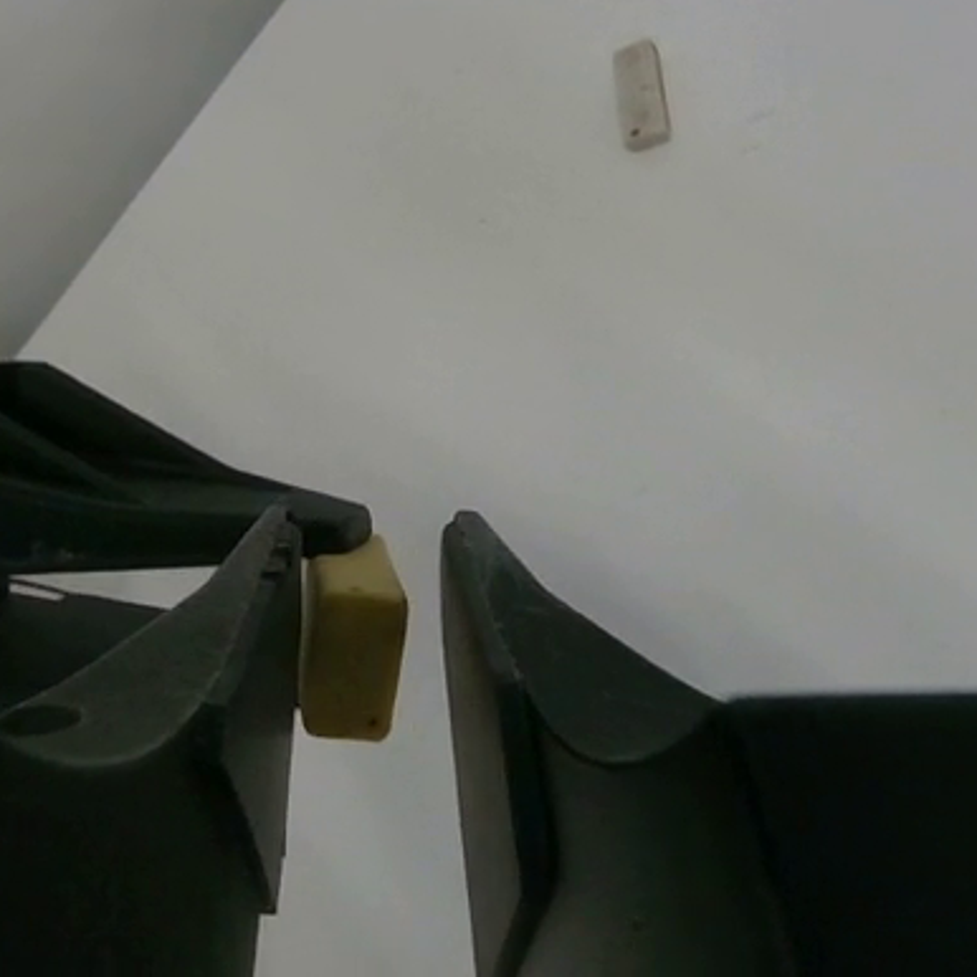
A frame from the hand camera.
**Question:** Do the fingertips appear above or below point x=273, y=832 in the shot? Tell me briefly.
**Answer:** The fingertips appear above point x=273, y=832 in the shot.

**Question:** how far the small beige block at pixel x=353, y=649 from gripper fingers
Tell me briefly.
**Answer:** The separation between the fingertips and the small beige block at pixel x=353, y=649 measures 17 mm.

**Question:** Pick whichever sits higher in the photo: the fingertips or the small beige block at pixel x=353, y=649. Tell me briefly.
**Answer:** The fingertips are higher in the photo.

